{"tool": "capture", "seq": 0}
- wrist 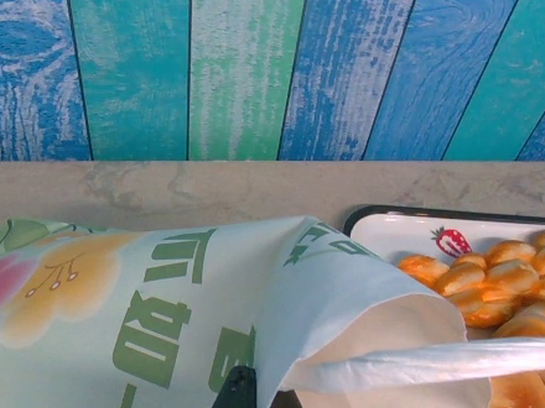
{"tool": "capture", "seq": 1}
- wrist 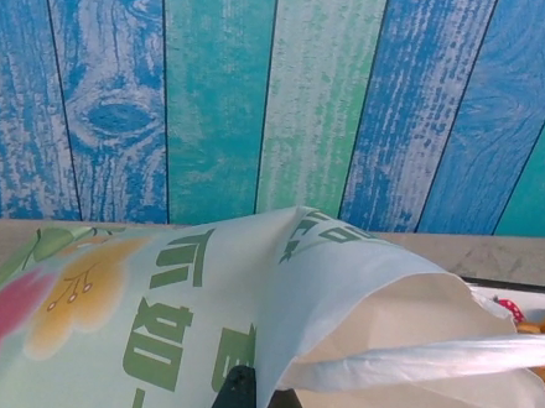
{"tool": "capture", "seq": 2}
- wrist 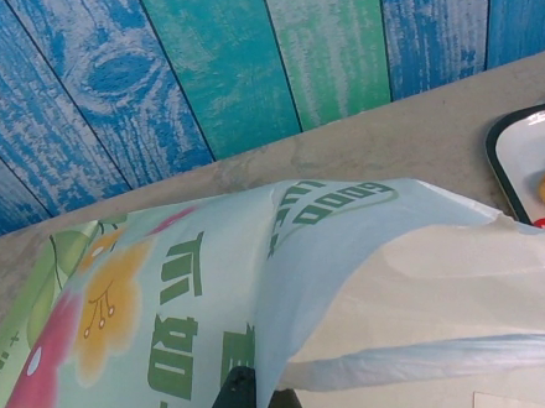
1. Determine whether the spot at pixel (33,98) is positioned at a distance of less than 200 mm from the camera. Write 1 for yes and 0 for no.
0
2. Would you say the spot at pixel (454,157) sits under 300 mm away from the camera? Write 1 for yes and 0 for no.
0
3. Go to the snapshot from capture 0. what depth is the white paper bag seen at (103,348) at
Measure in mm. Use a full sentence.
The white paper bag seen at (103,348) has a depth from the camera of 134 mm.
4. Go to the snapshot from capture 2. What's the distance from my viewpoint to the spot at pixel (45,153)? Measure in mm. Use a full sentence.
The depth at the spot at pixel (45,153) is 465 mm.
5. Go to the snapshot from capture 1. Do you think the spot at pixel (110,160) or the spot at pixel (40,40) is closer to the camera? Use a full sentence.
Of the spot at pixel (110,160) and the spot at pixel (40,40), nearest the camera position is the spot at pixel (40,40).
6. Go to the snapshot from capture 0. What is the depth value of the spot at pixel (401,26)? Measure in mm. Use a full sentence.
The spot at pixel (401,26) sits 438 mm from the camera.
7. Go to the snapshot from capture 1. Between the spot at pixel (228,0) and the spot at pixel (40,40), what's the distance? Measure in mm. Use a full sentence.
The real-world distance between the spot at pixel (228,0) and the spot at pixel (40,40) is approximately 167 mm.
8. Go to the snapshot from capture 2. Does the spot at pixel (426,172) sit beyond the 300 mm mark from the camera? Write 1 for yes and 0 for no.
1
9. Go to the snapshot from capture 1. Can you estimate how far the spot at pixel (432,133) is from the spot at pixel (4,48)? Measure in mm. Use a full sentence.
The distance separating the spot at pixel (4,48) and the spot at pixel (432,133) is roughly 410 mm.
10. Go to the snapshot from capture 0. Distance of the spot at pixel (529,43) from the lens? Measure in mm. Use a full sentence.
Looking through the camera, the spot at pixel (529,43) is about 471 mm away.
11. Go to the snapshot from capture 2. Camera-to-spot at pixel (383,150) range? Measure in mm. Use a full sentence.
The spot at pixel (383,150) appears at a camera distance of 435 mm.
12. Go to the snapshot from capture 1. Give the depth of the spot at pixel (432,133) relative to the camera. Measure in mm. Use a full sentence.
The spot at pixel (432,133) appears at a camera distance of 498 mm.
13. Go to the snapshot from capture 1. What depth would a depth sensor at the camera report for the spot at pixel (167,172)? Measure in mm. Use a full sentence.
Measured from the camera, the spot at pixel (167,172) is 503 mm away.
